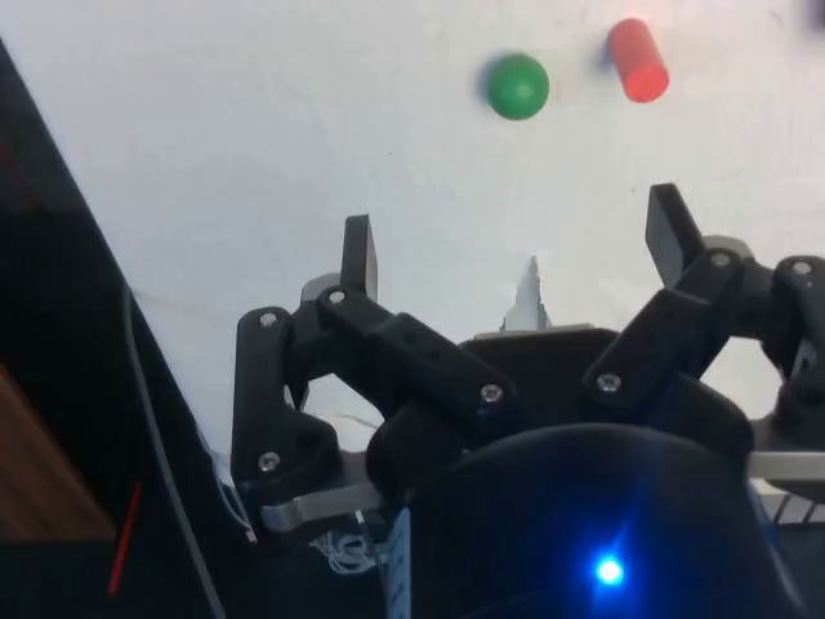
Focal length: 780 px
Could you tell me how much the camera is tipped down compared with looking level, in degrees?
43

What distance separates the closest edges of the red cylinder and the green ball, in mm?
43

